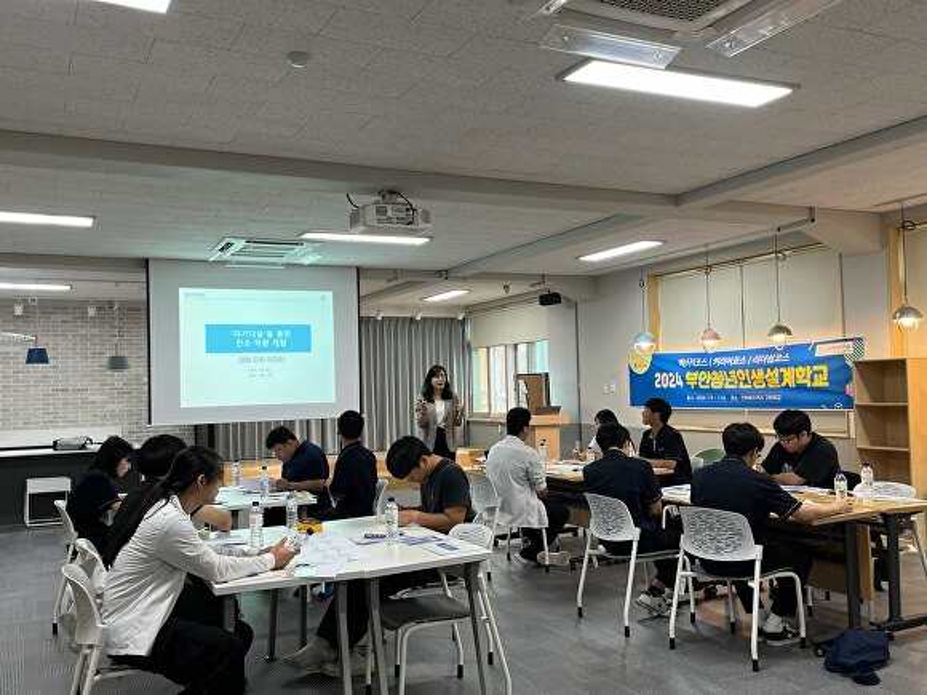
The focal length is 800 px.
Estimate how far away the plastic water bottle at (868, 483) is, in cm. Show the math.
Edges: (867, 461), (866, 501)
Physical size ≈ 24.8 cm
Apparent size = √((867 − 866)² + (501 − 461)²) = 40 px
Distance from the camera = focal length × physical size ÷ apparent size = 800 × 24.8 ÷ 40 = 496.0 cm
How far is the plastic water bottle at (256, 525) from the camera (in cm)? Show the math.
Edges: (255, 500), (257, 548)
Physical size ≈ 23.7 cm
Apparent size = √((257 − 255)² + (548 − 500)²) = 48 px
Distance from the camera = focal length × physical size ÷ apparent size = 800 × 23.7 ÷ 48 = 395.0 cm
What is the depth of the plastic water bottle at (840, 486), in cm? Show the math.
Edges: (838, 471), (842, 498)
Physical size ≈ 16.5 cm
Apparent size = √((842 − 838)² + (498 − 471)²) = 27 px
Distance from the camera = focal length × physical size ÷ apparent size = 800 × 16.5 ÷ 27 = 488.9 cm
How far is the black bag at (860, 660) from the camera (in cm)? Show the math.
Edges: (824, 657), (890, 657)
Physical size ≈ 32.9 cm
Apparent size = 890 − 824 = 66 px
Distance from the camera = focal length × physical size ÷ apparent size = 800 × 32.9 ÷ 66 = 398.8 cm
